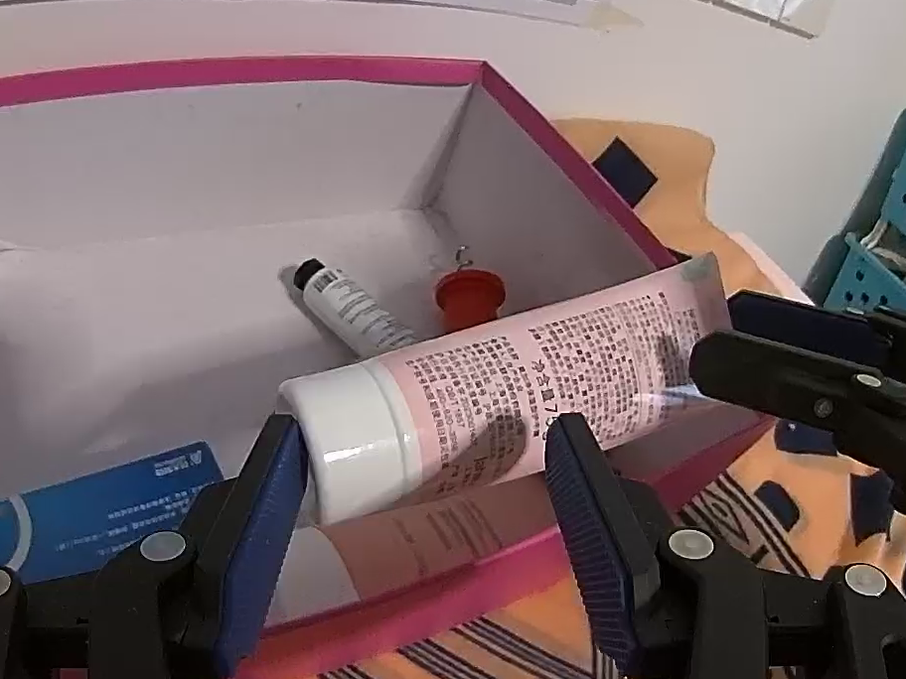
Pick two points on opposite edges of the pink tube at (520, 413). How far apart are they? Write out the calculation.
Real size: about 3.8 cm
Endpoints: (493, 321), (537, 472)
Size in the image = sqrt((537 - 493)^2 + (472 - 321)^2) = 157 px
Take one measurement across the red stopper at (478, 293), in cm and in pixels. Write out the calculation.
Real size: about 3.6 cm
Endpoints: (437, 306), (505, 285)
Size in the image = sqrt((505 - 437)^2 + (306 - 285)^2) = 71 px
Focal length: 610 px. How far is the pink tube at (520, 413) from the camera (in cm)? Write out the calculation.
Depth = focal length * real size / size in the image = 610 * 3.8 / 157 = 14.8 cm
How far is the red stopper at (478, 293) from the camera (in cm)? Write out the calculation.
Depth = focal length * real size / size in the image = 610 * 3.6 / 71 = 30.9 cm
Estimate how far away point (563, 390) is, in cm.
14.1
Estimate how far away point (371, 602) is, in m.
0.114
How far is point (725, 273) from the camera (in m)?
0.435
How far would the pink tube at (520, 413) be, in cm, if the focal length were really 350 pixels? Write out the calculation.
Depth = focal length * real size / size in the image = 350 * 3.8 / 157 = 8.5 cm
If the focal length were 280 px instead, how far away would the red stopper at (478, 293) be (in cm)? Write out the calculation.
Depth = focal length * real size / size in the image = 280 * 3.6 / 71 = 14.2 cm
